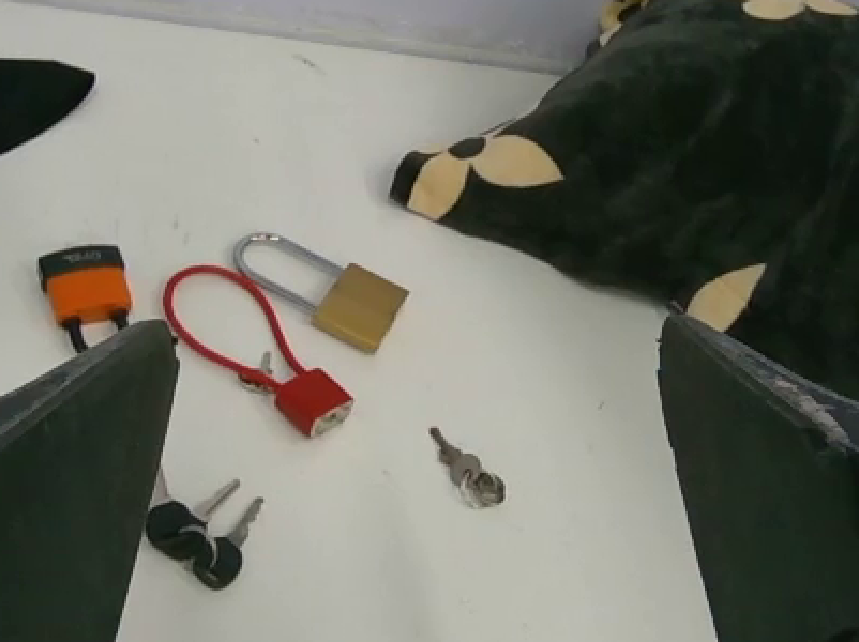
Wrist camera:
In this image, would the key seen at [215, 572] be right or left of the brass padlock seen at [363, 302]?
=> left
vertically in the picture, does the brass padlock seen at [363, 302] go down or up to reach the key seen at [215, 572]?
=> down
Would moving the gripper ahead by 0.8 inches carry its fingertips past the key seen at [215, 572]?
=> No.
